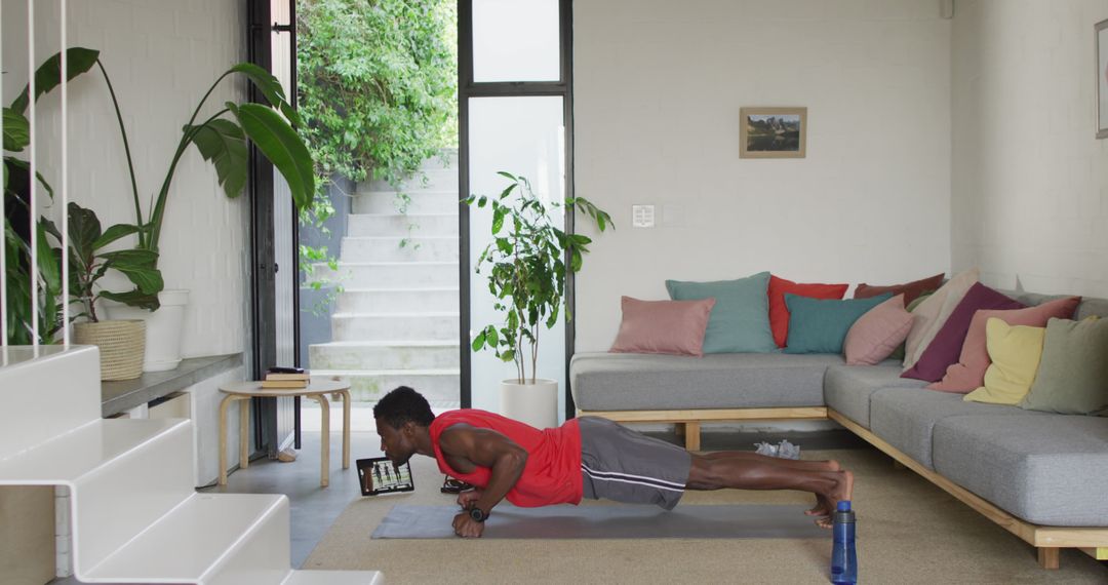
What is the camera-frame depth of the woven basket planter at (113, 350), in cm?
426.2
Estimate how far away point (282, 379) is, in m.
4.898
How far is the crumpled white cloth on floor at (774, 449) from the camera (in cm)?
507.0
